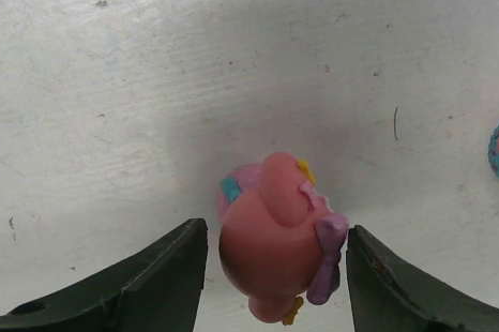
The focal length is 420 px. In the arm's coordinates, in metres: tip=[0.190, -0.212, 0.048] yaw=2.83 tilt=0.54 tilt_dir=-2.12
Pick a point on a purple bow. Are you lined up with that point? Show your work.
Purple bow: at (330, 234)
Spot straight below the gripper: (275, 232)
Offset right in the image: about 0.015 m
Offset up in the image: about 0.008 m
Image right, in the arm's axes = (cos(yaw), sin(yaw)) = (cos(2.83), sin(2.83)) = (-0.952, 0.307)
Image up, in the arm's axes = (-sin(yaw), cos(yaw)) = (-0.307, -0.952)
Move = offset right * image right + offset up * image up = 0.015 * (-0.952, 0.307) + 0.008 * (-0.307, -0.952) = (-0.017, -0.003) m
Goal = tip + move = (0.190, -0.212) + (-0.017, -0.003) = (0.173, -0.215) m
Length of the move = sqrt((-0.017)^2 + (-0.003)^2) = 0.017 m
Lined up (within 0.02 m)? 0.017 < 0.02, so yes
